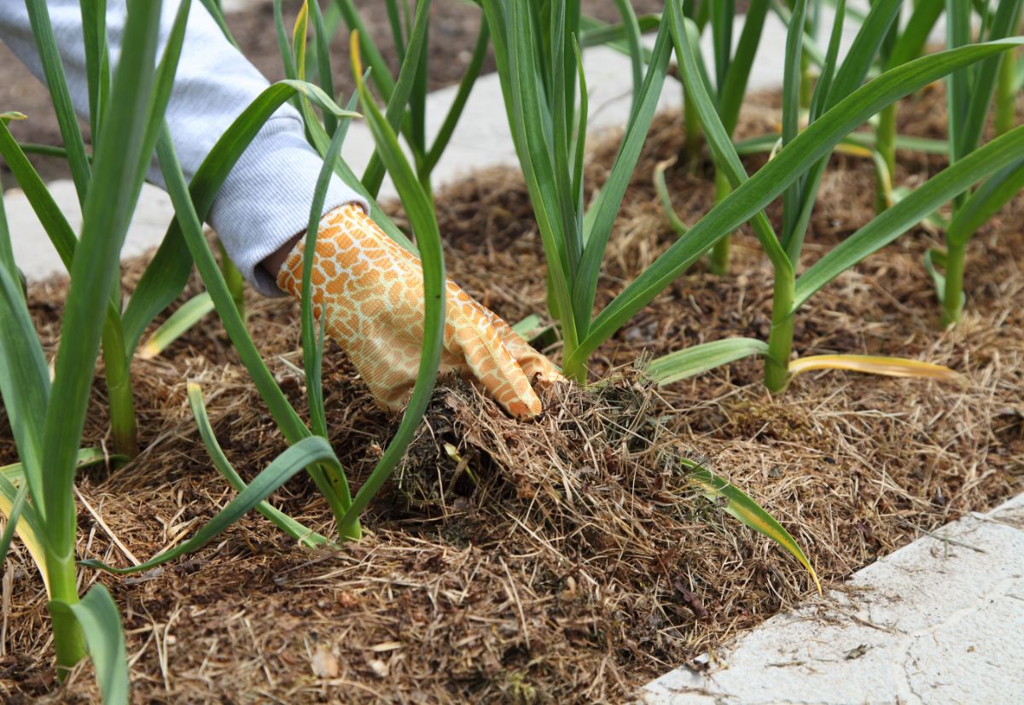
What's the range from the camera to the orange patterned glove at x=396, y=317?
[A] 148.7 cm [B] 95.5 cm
[B] 95.5 cm
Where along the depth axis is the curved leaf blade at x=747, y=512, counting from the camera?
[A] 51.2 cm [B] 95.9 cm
[B] 95.9 cm
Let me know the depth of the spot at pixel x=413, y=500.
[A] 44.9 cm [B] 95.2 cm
[B] 95.2 cm
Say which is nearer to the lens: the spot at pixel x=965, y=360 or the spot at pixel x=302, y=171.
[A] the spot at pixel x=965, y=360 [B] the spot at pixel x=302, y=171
[B] the spot at pixel x=302, y=171
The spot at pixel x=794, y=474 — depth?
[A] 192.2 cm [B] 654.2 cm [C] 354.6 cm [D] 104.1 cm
[D] 104.1 cm
